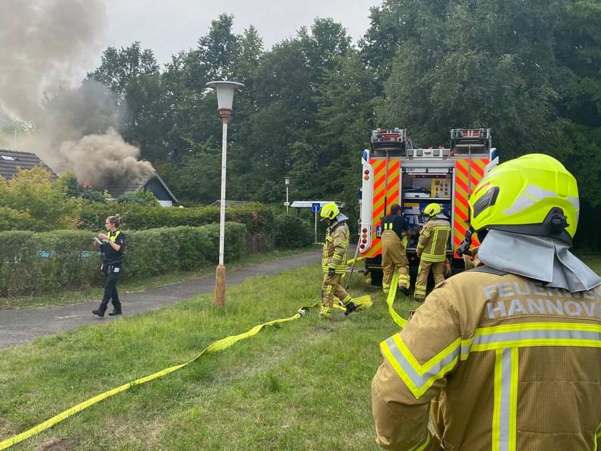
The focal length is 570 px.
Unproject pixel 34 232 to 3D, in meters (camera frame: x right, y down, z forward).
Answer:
(-5.54, 0.14, 11.68)

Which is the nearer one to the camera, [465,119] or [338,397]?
[338,397]

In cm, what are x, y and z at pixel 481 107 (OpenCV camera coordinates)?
(601, -390, 1898)

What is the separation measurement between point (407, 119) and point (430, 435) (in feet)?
66.7

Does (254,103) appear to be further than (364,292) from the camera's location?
Yes

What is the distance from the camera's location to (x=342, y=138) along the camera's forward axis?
35440 millimetres

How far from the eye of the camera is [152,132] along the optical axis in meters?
51.3

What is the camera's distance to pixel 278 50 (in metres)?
43.9

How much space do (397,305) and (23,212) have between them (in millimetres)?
8562

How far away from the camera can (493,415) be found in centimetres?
163

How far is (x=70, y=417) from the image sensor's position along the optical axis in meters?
4.63

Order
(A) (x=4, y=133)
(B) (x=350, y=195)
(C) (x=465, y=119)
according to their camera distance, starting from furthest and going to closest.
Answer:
1. (A) (x=4, y=133)
2. (B) (x=350, y=195)
3. (C) (x=465, y=119)

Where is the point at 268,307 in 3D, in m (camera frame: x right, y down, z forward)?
(-0.54, 1.37, 9.60)

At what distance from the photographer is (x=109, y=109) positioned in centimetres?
4206

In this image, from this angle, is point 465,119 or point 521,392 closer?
point 521,392

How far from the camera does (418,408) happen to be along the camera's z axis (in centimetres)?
161

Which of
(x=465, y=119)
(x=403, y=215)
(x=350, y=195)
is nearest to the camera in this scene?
(x=403, y=215)

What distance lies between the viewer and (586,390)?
1.64 m

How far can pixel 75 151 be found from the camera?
33253 millimetres

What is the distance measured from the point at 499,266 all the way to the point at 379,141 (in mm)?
9407

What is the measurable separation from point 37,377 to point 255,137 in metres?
38.1

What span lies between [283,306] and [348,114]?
28054 millimetres

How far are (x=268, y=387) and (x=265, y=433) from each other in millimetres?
985
